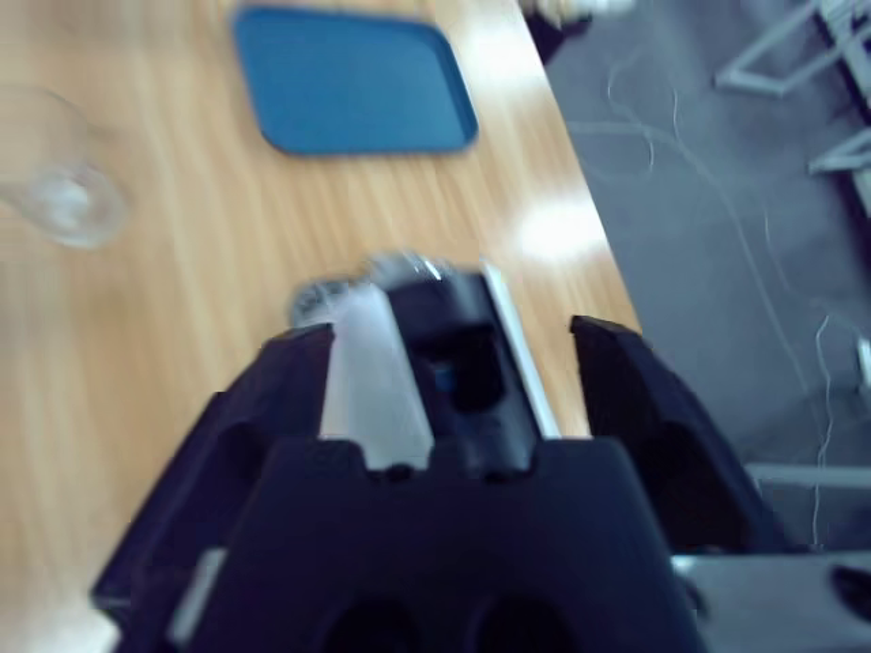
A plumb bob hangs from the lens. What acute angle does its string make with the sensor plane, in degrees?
64
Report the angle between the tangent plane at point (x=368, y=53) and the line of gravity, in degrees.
90
